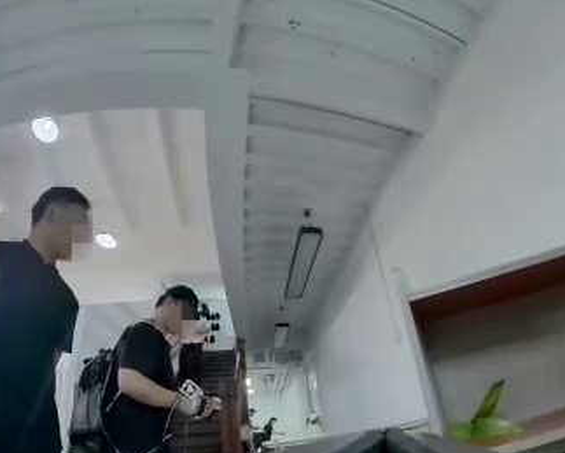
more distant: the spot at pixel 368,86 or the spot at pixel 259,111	spot at pixel 259,111
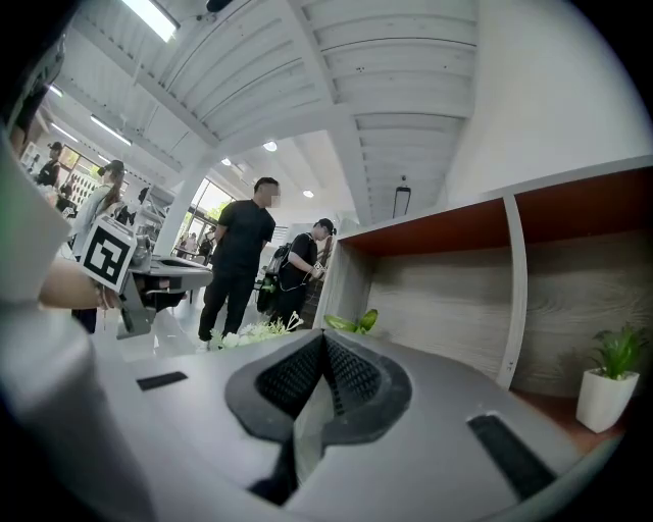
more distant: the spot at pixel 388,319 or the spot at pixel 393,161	spot at pixel 393,161
